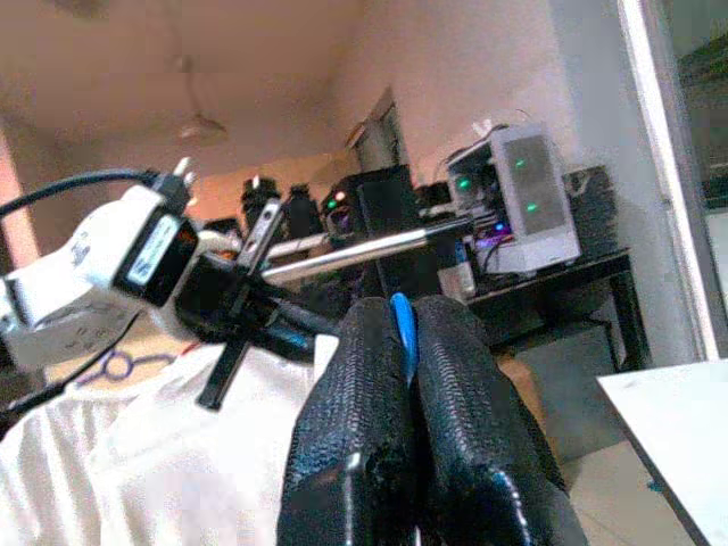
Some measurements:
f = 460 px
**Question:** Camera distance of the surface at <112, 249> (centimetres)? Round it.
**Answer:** about 22 centimetres

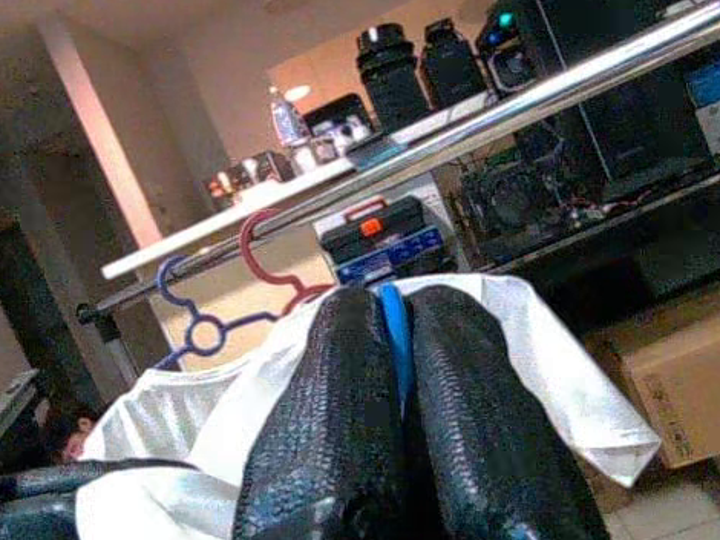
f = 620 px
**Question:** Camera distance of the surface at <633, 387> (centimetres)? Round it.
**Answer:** about 109 centimetres

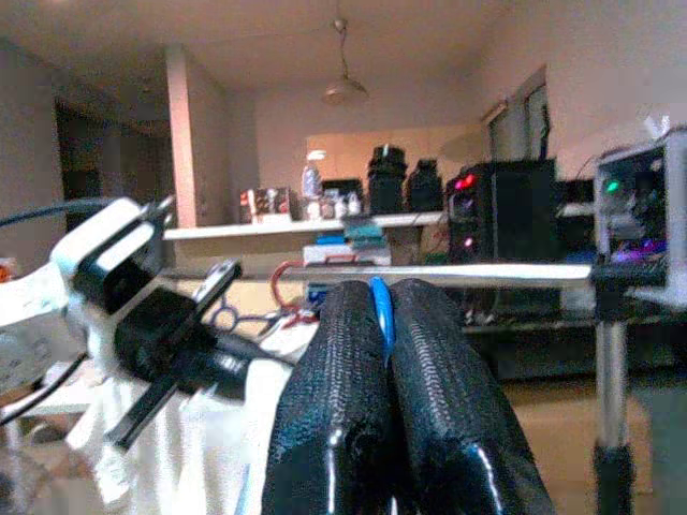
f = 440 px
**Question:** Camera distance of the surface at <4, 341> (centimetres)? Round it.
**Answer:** about 27 centimetres

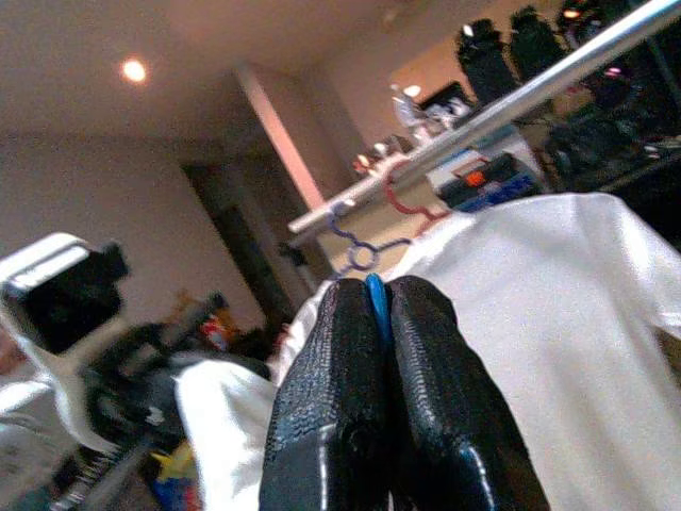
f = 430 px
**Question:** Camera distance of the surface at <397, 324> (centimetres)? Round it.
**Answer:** about 8 centimetres

